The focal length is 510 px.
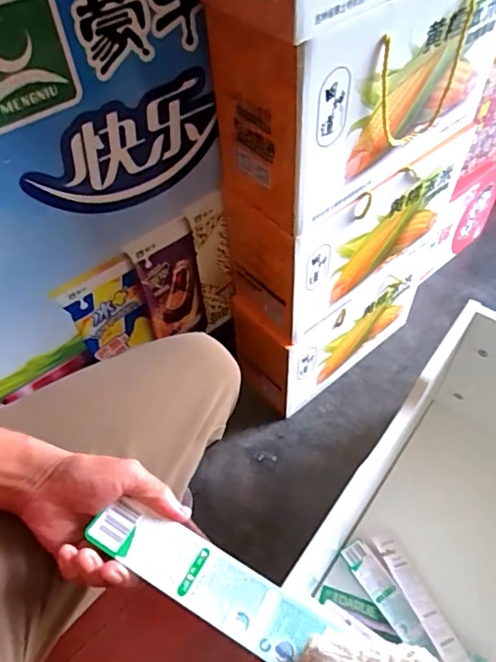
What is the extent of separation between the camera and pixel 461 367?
0.791 metres

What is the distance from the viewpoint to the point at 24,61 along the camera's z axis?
42.6 cm

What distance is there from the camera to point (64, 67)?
1.483ft

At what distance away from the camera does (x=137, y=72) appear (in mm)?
497

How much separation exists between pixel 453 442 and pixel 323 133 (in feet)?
2.046

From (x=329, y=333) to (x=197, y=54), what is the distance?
447 mm

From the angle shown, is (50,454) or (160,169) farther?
(160,169)

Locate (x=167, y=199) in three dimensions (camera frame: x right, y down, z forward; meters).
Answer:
(-0.096, -0.158, 0.615)

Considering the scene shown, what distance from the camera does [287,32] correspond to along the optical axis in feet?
1.318

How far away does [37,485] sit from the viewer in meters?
0.370

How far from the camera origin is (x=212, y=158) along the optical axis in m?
0.628

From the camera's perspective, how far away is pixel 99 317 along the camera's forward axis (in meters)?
0.663

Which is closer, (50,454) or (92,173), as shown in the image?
(50,454)

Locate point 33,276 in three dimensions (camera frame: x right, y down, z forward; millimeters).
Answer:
(-232, -59, 559)

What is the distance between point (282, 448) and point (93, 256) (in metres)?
0.478

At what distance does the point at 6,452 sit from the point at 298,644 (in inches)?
9.47

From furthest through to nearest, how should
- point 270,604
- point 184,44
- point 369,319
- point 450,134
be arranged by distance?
point 369,319 → point 450,134 → point 184,44 → point 270,604

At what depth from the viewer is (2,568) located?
1.214ft

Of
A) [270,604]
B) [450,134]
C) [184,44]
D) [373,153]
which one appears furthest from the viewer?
[450,134]

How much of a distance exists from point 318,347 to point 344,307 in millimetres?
78

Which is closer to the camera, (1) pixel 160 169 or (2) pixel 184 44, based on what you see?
(2) pixel 184 44

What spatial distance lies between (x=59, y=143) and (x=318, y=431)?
2.049ft

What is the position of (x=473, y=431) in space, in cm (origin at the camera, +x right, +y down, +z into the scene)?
(39.0, 17.4, 87.5)
